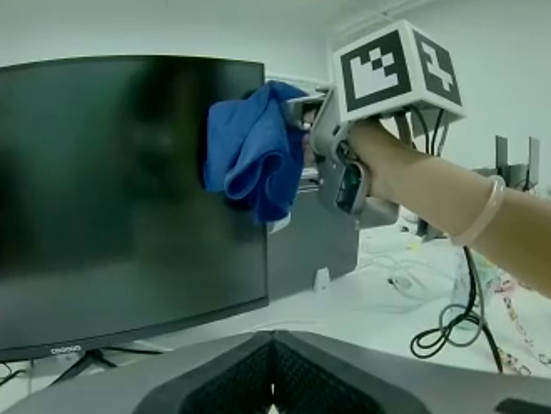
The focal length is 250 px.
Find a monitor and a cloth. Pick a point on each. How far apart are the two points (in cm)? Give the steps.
Monitor: at (55, 206), depth ≈ 22.9 cm
Cloth: at (256, 149), depth ≈ 25.5 cm
Offset across the image ≈ 22.9 cm
Depth offset = 25.5 − 22.9 = 2.6 cm
Distance = √(offset across the image² + depth offset²) = √(22.9² + 2.6²) = 23.0 cm
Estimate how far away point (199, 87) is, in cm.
27.4
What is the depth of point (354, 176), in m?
0.220
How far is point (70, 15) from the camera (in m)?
1.964
